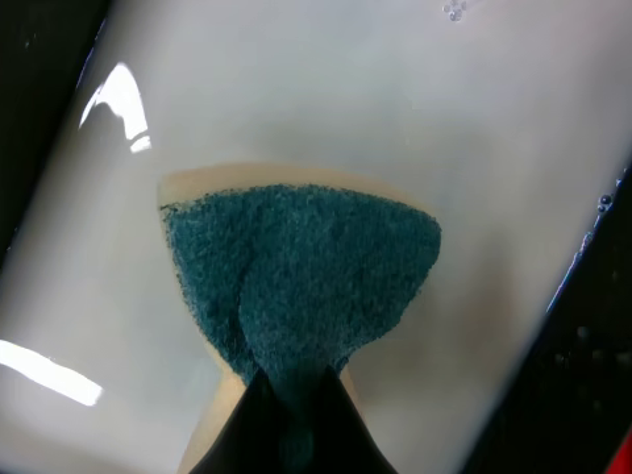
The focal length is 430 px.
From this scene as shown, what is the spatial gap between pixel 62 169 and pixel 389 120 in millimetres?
104

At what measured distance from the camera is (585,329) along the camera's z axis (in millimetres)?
137

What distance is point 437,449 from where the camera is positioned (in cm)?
15.5

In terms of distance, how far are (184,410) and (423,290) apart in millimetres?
91

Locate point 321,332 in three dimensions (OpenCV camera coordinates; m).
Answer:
(0.001, 0.020, 0.091)

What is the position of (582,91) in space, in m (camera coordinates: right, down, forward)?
(0.088, -0.048, 0.143)

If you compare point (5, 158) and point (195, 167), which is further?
point (195, 167)

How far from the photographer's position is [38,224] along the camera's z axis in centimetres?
13.0

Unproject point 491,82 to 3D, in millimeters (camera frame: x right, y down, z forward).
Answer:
(57, -50, 140)

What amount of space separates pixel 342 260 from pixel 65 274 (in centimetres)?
9.5

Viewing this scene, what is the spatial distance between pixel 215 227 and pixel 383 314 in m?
0.043

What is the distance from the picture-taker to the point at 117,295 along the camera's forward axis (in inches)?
5.36

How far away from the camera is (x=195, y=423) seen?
14.4 centimetres

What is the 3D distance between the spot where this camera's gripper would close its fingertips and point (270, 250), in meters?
0.032

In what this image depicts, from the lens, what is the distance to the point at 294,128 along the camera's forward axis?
13.6cm

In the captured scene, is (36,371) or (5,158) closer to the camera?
(5,158)

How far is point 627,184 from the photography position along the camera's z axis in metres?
0.144

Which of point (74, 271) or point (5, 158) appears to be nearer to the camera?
point (5, 158)

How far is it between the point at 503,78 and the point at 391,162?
0.045m

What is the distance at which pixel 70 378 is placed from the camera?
13.8cm

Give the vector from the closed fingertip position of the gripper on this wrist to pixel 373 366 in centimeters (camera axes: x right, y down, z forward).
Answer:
(2.5, 1.1, 5.3)

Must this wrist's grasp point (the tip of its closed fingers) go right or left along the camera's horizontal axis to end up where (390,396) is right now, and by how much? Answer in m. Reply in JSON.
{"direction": "right", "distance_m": 0.031}

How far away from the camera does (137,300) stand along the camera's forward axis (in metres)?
0.137

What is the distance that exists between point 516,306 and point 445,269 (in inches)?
1.15

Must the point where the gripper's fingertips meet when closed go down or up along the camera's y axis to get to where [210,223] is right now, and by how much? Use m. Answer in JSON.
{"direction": "up", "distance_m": 0.037}
